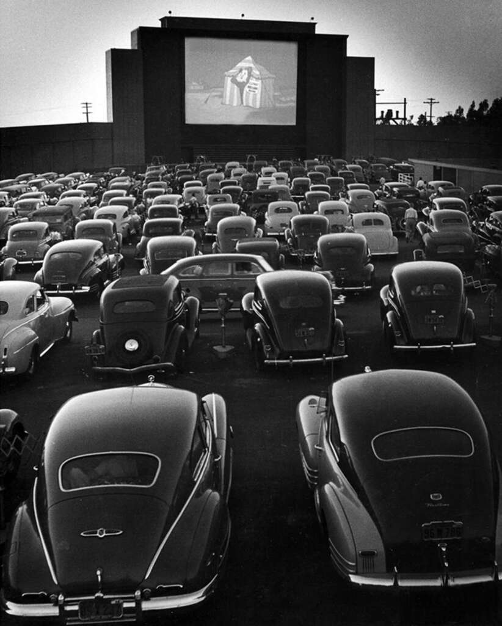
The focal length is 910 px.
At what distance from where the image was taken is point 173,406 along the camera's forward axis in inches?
313

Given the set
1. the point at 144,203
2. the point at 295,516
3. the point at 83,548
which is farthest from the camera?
the point at 144,203

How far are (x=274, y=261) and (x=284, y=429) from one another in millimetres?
10148

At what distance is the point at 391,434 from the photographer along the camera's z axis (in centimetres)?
739

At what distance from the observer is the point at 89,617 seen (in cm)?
623

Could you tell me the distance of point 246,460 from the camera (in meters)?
9.98

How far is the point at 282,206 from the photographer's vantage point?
1241 inches

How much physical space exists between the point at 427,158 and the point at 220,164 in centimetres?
1962

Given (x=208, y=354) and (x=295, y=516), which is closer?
(x=295, y=516)

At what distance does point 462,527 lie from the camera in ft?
22.1

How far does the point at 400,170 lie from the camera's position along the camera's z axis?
5756cm

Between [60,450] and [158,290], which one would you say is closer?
[60,450]

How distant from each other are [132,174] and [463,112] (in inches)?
1316

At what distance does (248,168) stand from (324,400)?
5619 cm

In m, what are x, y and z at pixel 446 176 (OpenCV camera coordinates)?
(10.45, -7.25, 48.59)

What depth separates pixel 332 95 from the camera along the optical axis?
76875 mm

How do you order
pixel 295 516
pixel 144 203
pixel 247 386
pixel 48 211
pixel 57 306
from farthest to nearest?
1. pixel 144 203
2. pixel 48 211
3. pixel 57 306
4. pixel 247 386
5. pixel 295 516

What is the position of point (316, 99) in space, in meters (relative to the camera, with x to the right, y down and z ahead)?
(5.49, -17.81, 76.19)

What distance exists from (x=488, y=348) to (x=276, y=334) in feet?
13.1

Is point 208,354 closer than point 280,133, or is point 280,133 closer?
point 208,354

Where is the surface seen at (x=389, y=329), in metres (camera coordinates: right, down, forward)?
(2.19, 0.26, 14.43)

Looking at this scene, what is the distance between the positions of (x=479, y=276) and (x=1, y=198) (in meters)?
26.0

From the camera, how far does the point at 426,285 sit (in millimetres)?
14570
